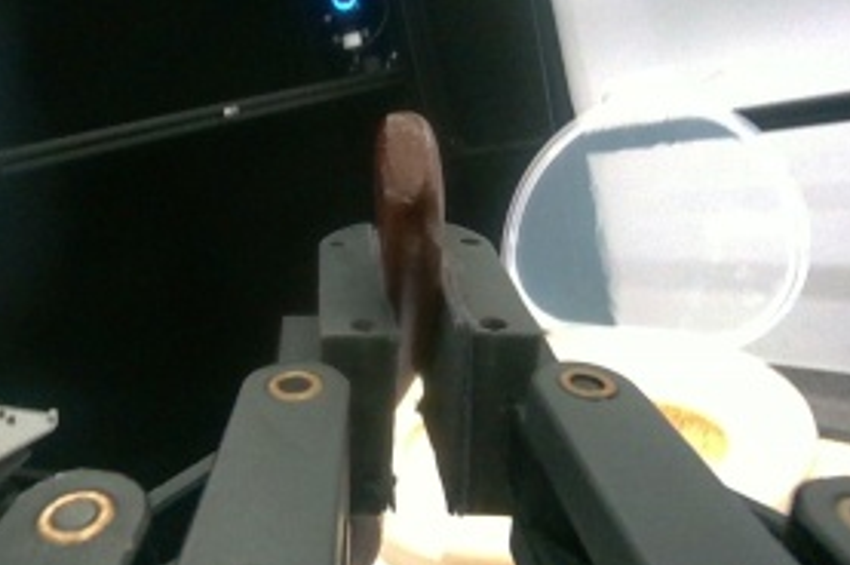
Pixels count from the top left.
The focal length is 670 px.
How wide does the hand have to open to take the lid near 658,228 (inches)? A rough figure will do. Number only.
4
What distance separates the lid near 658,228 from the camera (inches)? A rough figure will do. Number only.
13
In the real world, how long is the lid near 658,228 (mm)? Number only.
161
